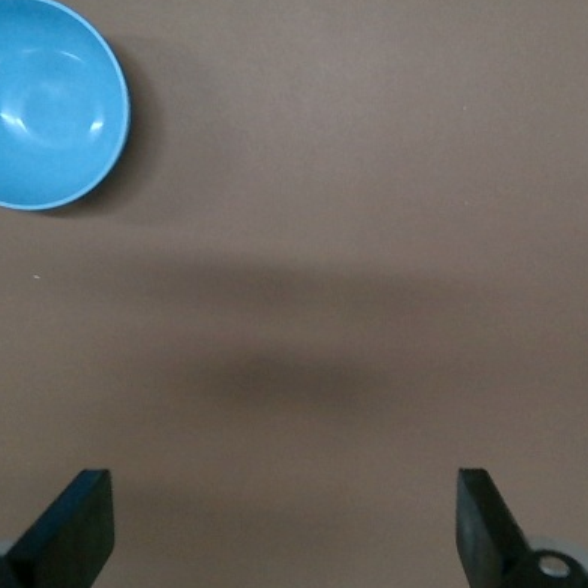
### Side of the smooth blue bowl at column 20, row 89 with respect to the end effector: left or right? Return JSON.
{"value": "left"}

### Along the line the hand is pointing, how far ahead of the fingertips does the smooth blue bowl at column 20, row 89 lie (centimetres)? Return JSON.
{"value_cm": 25.0}

